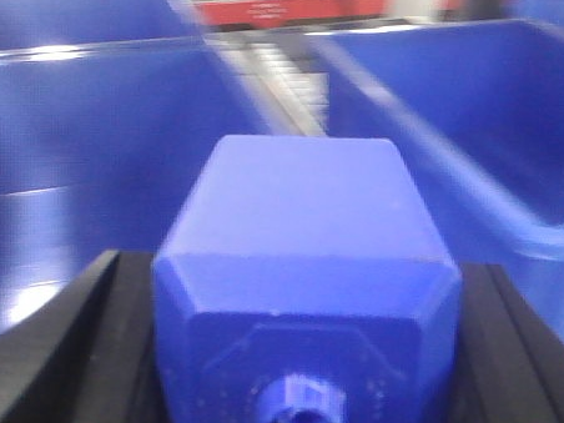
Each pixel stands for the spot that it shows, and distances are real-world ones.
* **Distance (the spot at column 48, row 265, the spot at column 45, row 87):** 8.4 inches
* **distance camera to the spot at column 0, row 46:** 44.0 inches
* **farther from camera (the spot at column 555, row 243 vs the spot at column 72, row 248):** the spot at column 72, row 248
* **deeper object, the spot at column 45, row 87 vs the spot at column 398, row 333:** the spot at column 45, row 87
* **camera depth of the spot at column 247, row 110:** 24.2 inches
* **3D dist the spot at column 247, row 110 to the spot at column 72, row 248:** 9.0 inches
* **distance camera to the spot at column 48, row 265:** 25.8 inches
